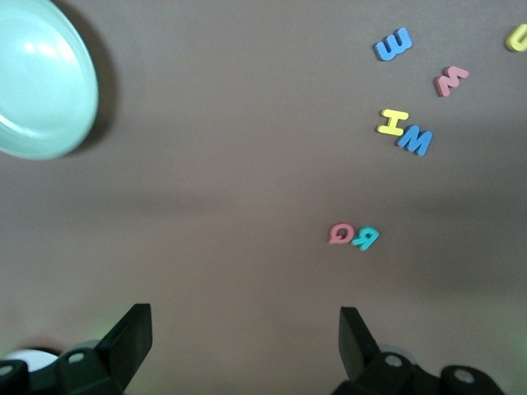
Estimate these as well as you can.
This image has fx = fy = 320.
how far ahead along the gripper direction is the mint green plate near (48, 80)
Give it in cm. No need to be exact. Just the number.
25

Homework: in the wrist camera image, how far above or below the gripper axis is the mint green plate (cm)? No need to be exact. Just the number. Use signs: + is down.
-19

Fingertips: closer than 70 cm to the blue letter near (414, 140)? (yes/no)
Yes.

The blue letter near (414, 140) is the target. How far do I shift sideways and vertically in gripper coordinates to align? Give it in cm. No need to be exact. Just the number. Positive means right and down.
[20, -12]

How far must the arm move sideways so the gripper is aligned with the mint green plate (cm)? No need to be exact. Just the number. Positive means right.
-26

